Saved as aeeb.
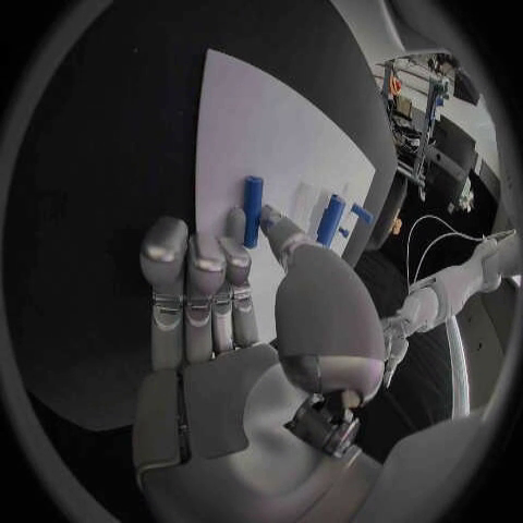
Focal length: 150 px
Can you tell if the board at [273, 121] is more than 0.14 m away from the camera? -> No
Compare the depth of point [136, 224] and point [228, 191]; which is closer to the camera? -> Point [136, 224]
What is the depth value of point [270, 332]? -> Around 0.318 m
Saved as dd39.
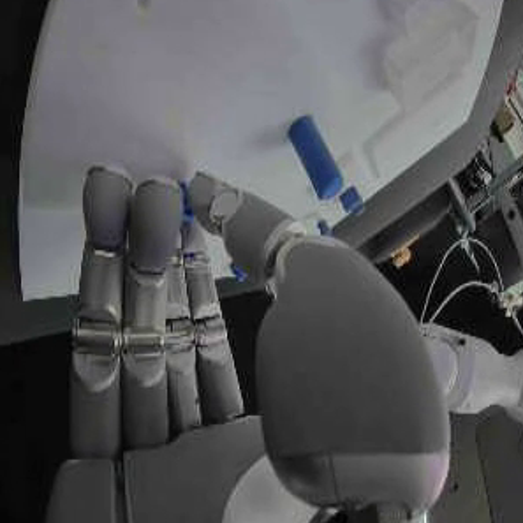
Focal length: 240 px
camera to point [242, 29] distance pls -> Around 0.072 m
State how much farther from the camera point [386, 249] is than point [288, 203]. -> Around 1.122 m
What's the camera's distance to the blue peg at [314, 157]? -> Around 0.118 m
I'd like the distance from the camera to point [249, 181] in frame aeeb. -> Around 0.104 m
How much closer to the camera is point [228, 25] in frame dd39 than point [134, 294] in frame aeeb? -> 0.032 m
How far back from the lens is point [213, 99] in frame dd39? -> Around 0.093 m
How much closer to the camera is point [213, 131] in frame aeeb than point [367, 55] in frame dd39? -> 0.032 m
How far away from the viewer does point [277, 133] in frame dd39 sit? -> Around 0.132 m
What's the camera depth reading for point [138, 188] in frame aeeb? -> Around 0.071 m
